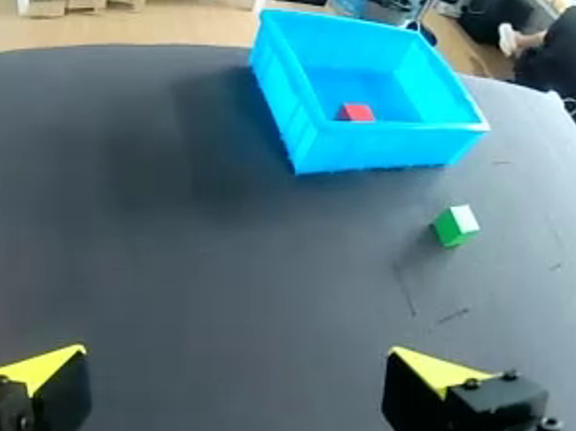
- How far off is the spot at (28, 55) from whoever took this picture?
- 346 mm
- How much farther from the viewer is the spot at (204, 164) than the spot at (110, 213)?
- 53 mm
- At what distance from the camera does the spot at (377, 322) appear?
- 321 mm
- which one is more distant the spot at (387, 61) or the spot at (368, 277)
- The spot at (387, 61)
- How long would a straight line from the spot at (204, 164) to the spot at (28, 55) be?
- 234 mm
